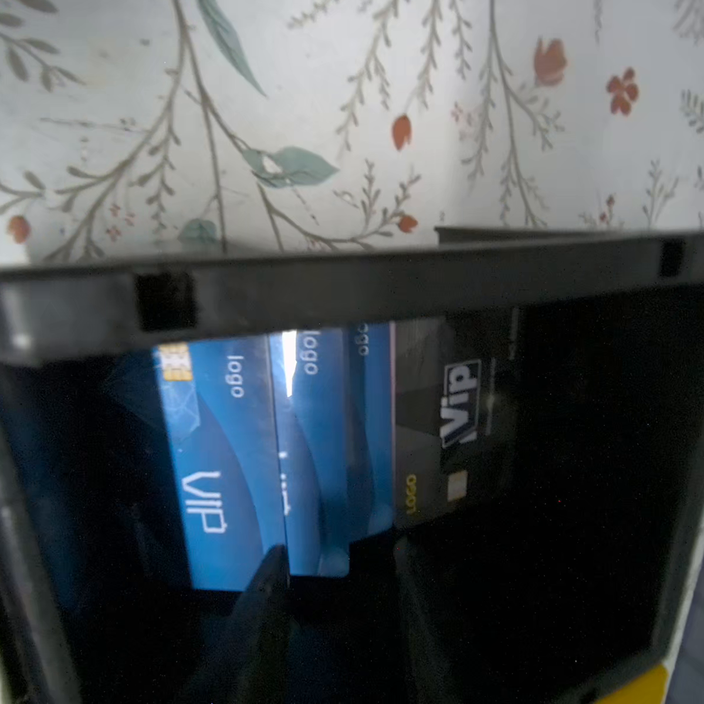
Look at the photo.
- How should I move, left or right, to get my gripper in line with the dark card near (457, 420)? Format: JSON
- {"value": "right"}
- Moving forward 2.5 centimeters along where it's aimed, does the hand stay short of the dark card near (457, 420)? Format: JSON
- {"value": true}
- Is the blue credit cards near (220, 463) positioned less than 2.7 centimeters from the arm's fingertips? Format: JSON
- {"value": false}
